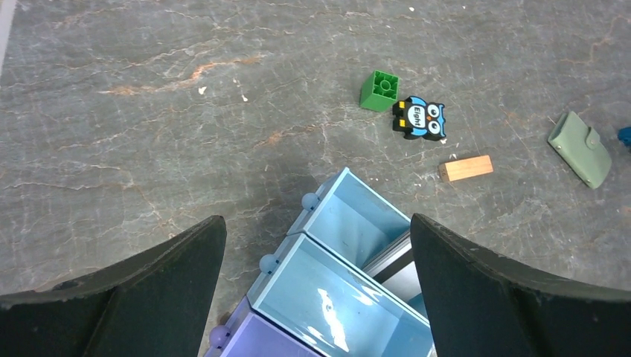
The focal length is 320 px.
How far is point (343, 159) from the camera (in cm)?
39.2
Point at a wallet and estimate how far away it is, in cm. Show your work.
Position in the image: (574, 137)
Edge pixels: (558, 121), (606, 175)
Apparent size = sqrt((606 - 558)^2 + (175 - 121)^2) = 72 px
Physical size ≈ 11.0 cm
Distance from the camera = focal length * physical size / apparent size = 320 * 11.0 / 72 = 48.9 cm
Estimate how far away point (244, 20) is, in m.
0.391
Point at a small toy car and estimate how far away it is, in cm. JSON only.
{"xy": [419, 119], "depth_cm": 41.3}
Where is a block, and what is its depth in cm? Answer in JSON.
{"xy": [463, 169], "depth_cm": 42.2}
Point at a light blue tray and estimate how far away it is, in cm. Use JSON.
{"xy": [321, 299], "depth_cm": 34.8}
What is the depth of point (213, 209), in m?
0.340
